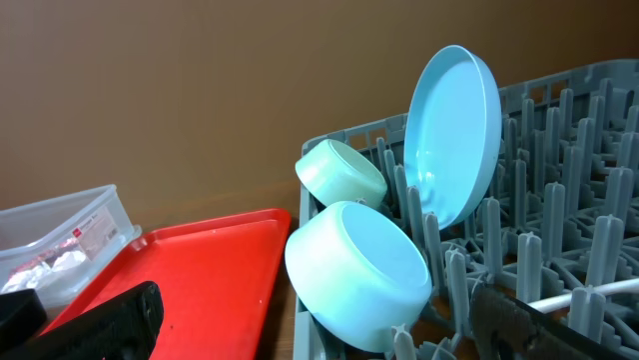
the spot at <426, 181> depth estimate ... 383 millimetres.
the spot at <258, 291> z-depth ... 382 millimetres.
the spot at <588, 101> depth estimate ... 477 millimetres.
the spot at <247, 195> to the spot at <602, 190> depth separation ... 290 millimetres.
